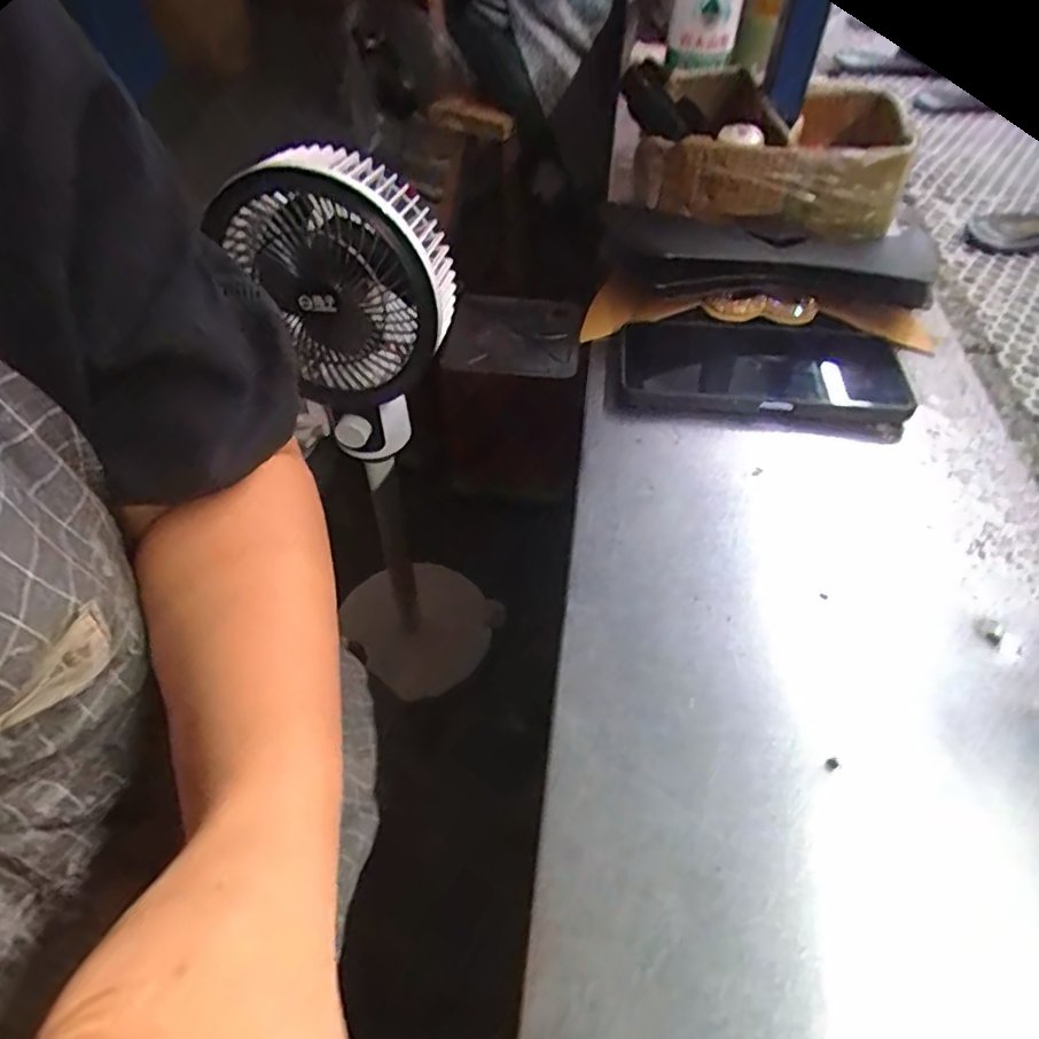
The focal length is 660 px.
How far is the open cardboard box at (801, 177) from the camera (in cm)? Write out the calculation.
Endpoints: (641, 133), (910, 172)
True size ≈ 18.7 cm
Size in the image = √((910 − 641)² + (172 − 133)²) = 272 px
Distance = focal length × true size ÷ size in the image = 660 × 18.7 ÷ 272 = 45.4 cm
